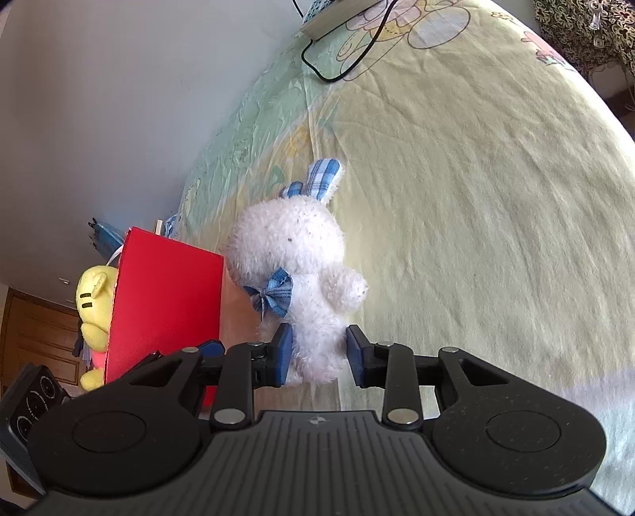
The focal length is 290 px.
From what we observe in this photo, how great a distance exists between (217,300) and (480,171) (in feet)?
1.020

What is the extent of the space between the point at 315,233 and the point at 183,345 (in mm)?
235

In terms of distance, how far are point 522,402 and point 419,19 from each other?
0.999 feet

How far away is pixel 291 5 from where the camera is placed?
39.4 cm

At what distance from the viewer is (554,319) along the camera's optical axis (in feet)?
0.302

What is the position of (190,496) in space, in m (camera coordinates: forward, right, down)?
(0.033, -0.021, 0.038)

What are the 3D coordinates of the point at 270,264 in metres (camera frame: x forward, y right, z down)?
(0.144, -0.024, 0.003)

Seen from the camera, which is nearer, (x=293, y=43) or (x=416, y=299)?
(x=416, y=299)

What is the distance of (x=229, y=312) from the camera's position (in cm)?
32.1

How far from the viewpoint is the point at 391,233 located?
0.175m

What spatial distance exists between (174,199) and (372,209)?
863 millimetres

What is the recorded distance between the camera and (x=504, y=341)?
0.108 meters

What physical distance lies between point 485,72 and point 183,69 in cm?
59.8

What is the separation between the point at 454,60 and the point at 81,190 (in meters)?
1.096

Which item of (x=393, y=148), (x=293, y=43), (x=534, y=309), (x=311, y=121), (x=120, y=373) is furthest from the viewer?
(x=293, y=43)

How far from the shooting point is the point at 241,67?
0.511 meters

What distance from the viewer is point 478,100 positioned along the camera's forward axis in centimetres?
14.4

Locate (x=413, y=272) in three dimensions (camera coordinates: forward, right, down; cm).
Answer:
(15.6, 5.2, 0.8)

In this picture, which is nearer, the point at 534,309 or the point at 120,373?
the point at 534,309

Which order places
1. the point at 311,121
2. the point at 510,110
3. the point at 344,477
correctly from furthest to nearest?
1. the point at 311,121
2. the point at 510,110
3. the point at 344,477

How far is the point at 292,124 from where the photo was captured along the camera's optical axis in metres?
0.330

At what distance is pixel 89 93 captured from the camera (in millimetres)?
468

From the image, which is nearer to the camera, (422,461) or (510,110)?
(422,461)
